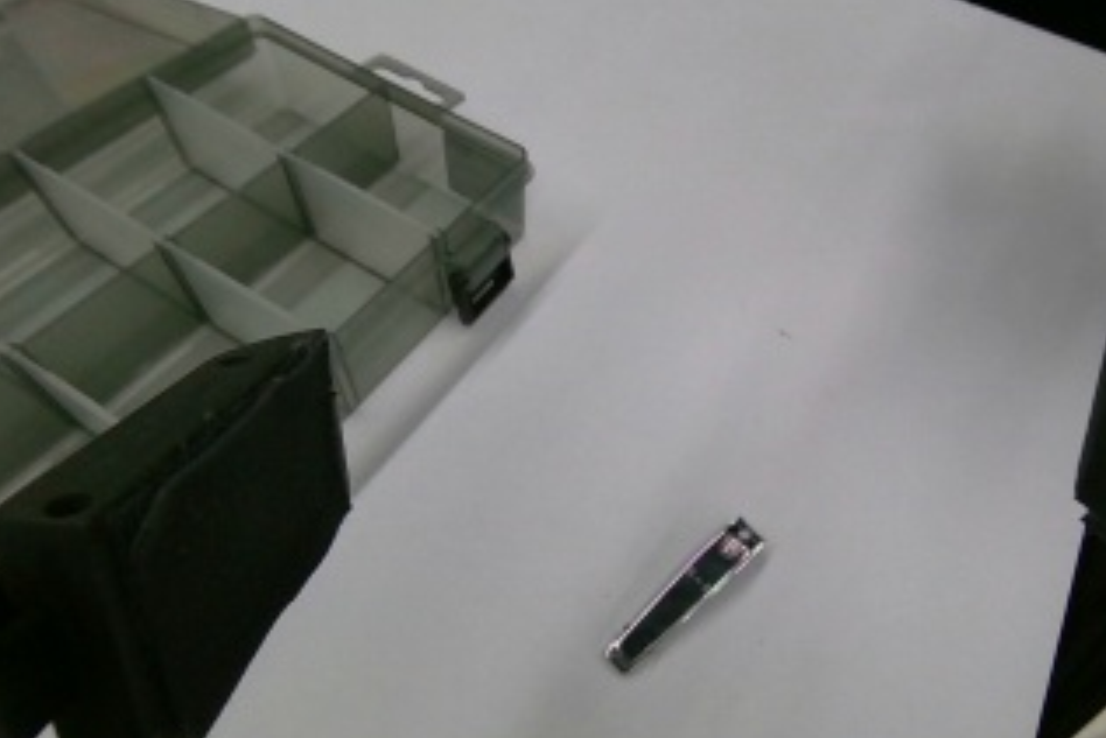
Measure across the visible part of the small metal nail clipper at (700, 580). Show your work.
True span ≈ 5.7 cm
Edges: (615, 667), (753, 528)
Apparent span = √((753 - 615)² + (667 - 528)²) = 196 px
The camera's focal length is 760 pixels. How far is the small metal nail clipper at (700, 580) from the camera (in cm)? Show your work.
Depth = focal length × true span / apparent span = 760 × 5.7 / 196 = 22.1 cm
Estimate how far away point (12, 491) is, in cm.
21.8
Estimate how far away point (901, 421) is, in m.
0.272
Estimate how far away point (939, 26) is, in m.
0.425
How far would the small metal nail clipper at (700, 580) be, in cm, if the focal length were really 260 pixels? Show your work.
Depth = focal length × true span / apparent span = 260 × 5.7 / 196 = 7.6 cm
